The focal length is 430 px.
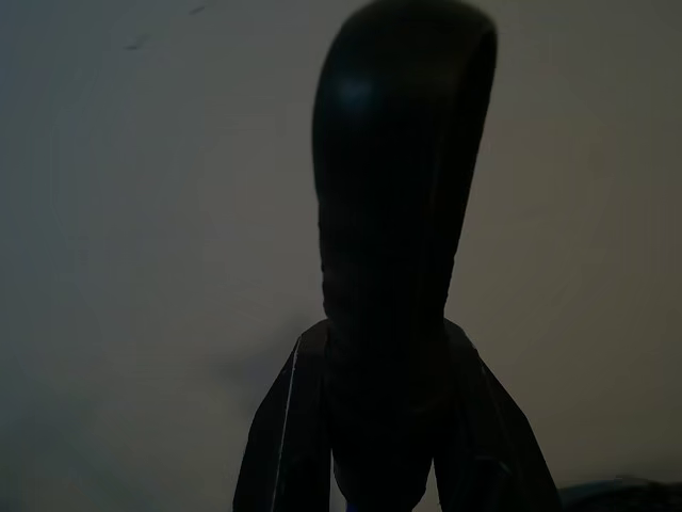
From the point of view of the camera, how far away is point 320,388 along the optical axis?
0.073 m

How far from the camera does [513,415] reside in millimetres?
70

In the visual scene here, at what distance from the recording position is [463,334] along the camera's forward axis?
0.087m

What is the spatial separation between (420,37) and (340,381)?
5.1cm

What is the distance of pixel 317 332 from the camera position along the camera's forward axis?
8.8 cm

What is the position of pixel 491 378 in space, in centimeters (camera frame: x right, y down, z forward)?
(2.7, 2.3, 7.7)

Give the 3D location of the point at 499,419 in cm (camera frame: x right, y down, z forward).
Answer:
(2.5, 2.7, 6.8)

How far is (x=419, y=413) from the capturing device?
6.9 centimetres

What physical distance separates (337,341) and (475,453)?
2.6cm

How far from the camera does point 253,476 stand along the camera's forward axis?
0.062m

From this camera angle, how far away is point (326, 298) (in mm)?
67

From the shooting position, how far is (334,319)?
67 mm

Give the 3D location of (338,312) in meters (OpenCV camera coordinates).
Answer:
(0.000, 0.009, 0.065)

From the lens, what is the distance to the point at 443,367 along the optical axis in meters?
0.072
